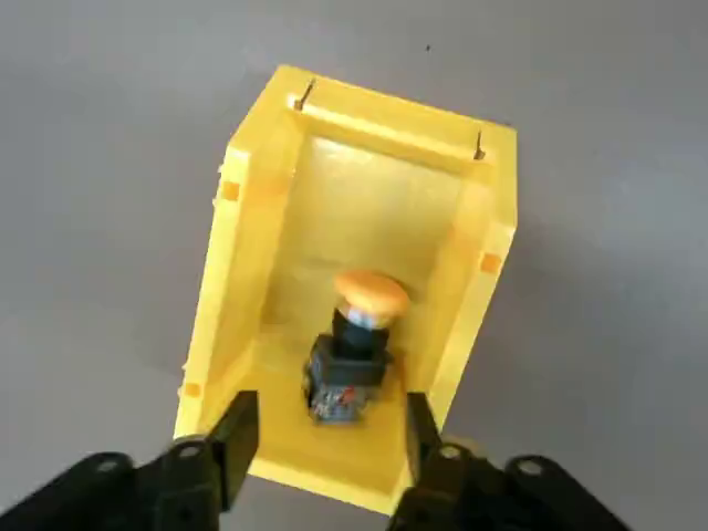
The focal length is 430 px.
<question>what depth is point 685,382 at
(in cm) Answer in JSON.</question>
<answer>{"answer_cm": 24.8}</answer>
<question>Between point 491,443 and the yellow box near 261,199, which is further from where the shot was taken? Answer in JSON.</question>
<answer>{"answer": "point 491,443"}</answer>
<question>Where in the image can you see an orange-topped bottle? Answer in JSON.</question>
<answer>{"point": [356, 337]}</answer>
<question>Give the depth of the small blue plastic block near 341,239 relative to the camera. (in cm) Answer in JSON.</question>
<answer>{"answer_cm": null}</answer>
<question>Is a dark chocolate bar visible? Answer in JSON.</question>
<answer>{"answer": false}</answer>
